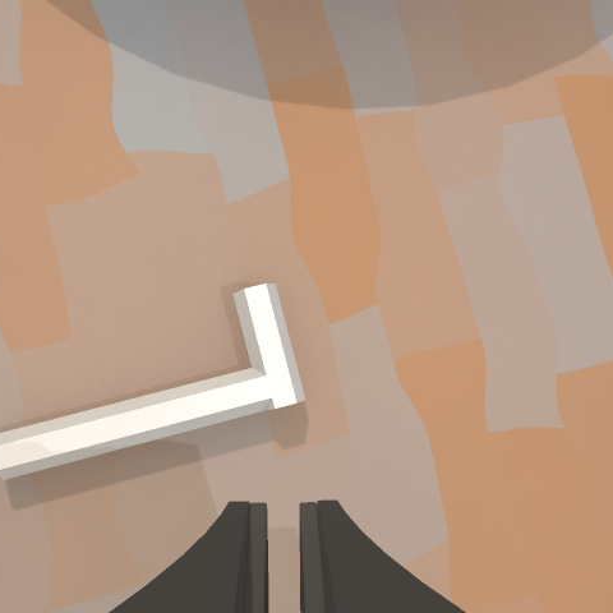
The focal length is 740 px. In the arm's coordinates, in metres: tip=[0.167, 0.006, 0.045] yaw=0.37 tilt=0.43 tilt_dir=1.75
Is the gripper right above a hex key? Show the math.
Hex key: at (167, 405)
Going straight down, the gripper lands at: (270, 517)
Offset right in the image ~ -0.017 m
Offset up in the image ~ 0.020 m
Image right, in the arm's axes = (cos(yaw), sin(yaw)) = (cos(0.37), sin(0.37)) = (0.932, 0.362)
Image up, in the arm's axes = (-sin(yaw), cos(yaw)) = (-0.362, 0.932)
Move = offset right * image right + offset up * image up = -0.017 * (0.932, 0.362) + 0.020 * (-0.362, 0.932) = (-0.023, 0.012) m
New position = tip + move = (0.167, 0.006) + (-0.023, 0.012) = (0.144, 0.018) m
Length of the move = sqrt((-0.023)**2 + 0.012**2) = 0.026 m
Lined up (within 0.02 m)? 0.026 >= 0.02, so no
